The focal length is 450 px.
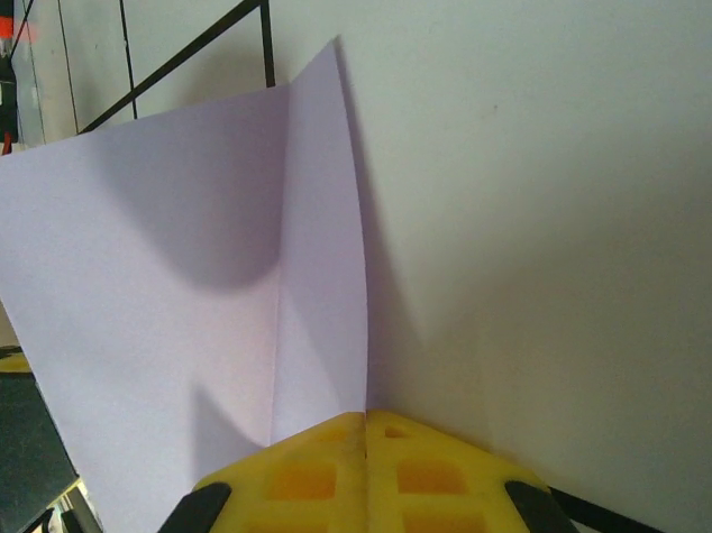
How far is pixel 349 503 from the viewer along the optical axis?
0.192ft

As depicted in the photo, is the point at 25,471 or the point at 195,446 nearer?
the point at 195,446

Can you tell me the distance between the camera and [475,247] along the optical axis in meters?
0.073

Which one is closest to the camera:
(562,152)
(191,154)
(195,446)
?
(562,152)

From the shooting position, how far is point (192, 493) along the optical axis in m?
0.062

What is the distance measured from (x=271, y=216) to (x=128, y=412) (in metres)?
0.067

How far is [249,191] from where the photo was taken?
0.101 metres

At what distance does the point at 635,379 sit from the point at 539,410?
0.050ft

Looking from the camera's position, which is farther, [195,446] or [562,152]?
[195,446]

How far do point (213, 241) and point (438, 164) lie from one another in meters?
0.055

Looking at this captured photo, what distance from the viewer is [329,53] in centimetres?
9.2

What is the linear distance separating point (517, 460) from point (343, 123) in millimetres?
70

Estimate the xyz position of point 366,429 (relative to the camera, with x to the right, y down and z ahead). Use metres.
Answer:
(0.002, 0.029, 0.080)

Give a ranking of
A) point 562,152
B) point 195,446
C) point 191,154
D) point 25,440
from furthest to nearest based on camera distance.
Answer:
point 25,440 → point 195,446 → point 191,154 → point 562,152

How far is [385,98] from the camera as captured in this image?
8.3 centimetres

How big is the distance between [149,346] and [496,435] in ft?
0.274

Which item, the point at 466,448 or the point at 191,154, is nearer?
the point at 466,448

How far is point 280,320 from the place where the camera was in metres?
0.110

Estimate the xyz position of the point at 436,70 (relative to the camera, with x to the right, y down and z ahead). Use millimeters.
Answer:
(13, -33, 75)

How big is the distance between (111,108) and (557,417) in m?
0.217

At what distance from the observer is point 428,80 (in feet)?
0.249

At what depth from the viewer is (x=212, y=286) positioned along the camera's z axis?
106mm

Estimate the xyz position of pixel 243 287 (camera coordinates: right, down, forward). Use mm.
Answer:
(-27, 5, 107)
